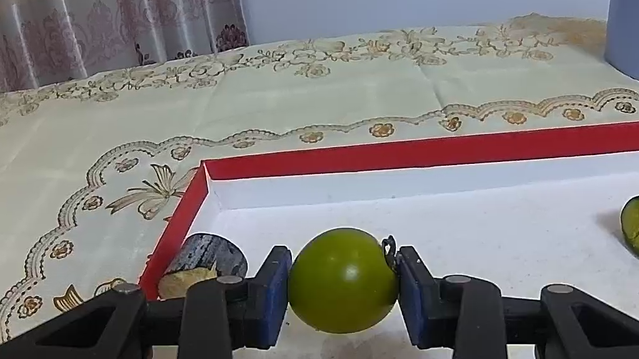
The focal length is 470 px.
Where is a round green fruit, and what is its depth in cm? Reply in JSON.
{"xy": [341, 281], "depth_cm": 12.3}
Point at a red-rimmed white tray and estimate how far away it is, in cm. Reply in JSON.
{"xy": [522, 210], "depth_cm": 24.5}
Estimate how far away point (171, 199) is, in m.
0.29
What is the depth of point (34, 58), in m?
0.79
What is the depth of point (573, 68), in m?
0.42
